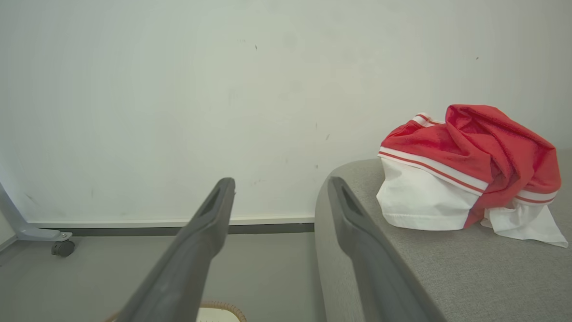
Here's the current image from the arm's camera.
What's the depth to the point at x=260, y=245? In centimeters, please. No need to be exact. Somewhere near 77 centimeters.
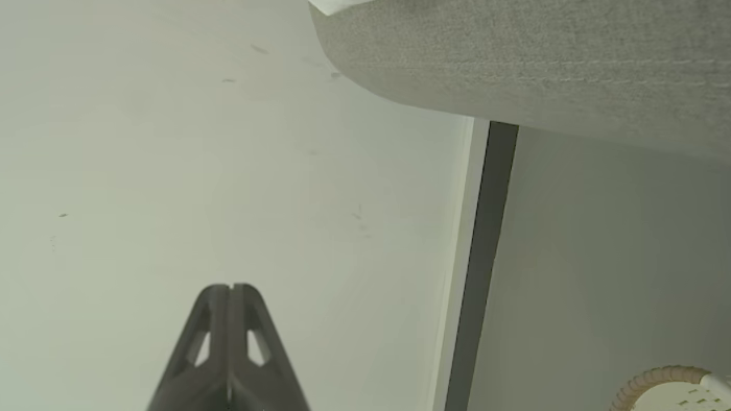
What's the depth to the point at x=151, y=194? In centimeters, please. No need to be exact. Somewhere near 60 centimeters.
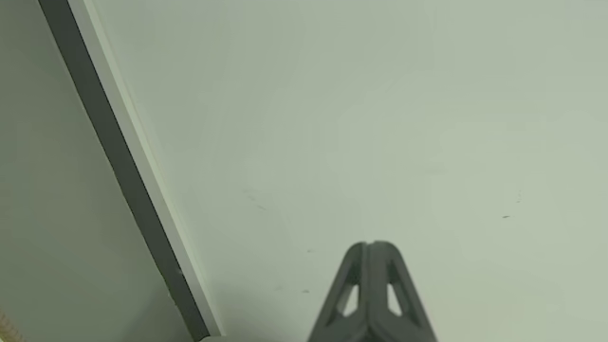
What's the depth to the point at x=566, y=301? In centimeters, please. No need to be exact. Somewhere near 69 centimeters.
